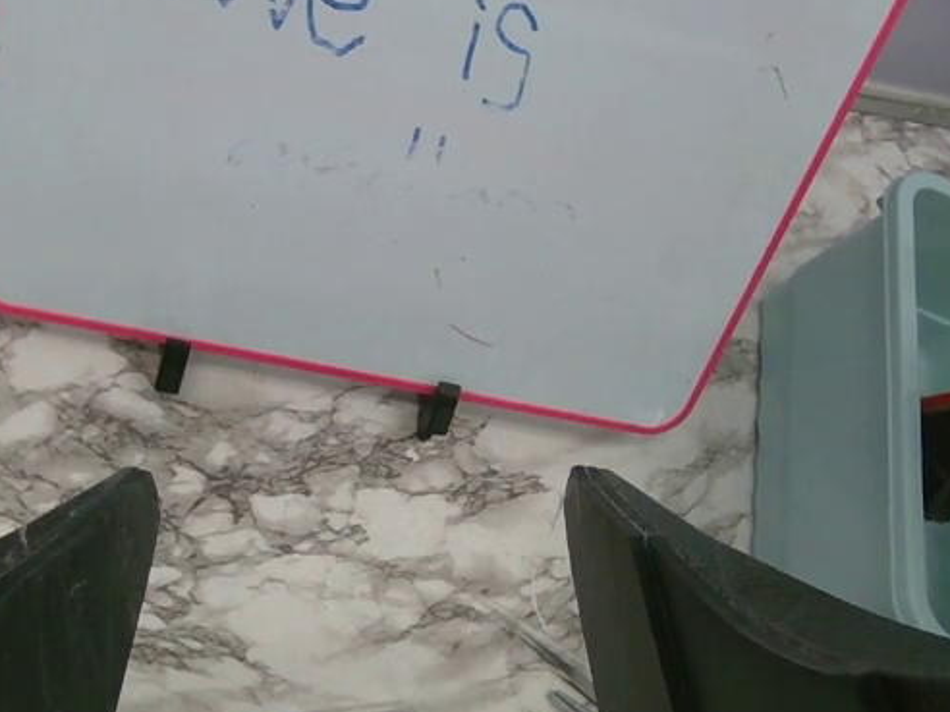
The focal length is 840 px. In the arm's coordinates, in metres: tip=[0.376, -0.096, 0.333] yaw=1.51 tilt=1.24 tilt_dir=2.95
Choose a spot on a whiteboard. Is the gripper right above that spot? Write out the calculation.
Whiteboard: pixel (389, 147)
Going straight down, the gripper lands at: (177, 612)
Gap right in the image ≈ 0.070 m
Gap up in the image ≈ 0.212 m
Image right, in the arm's axes = (cos(yaw), sin(yaw)) = (cos(1.51), sin(1.51)) = (0.061, 0.998)
Image up, in the arm's axes = (-sin(yaw), cos(yaw)) = (-0.998, 0.061)
Move = gap right · image right + gap up · image up = 0.070 · (0.061, 0.998) + 0.212 · (-0.998, 0.061) = (-0.207, 0.083) m
New position = tip + move = (0.376, -0.096) + (-0.207, 0.083) = (0.169, -0.013) m
Distance to move = √((-0.207)² + 0.083²) = 0.223 m
Lined up (within 0.02 m)? 0.223 ≥ 0.02, so no
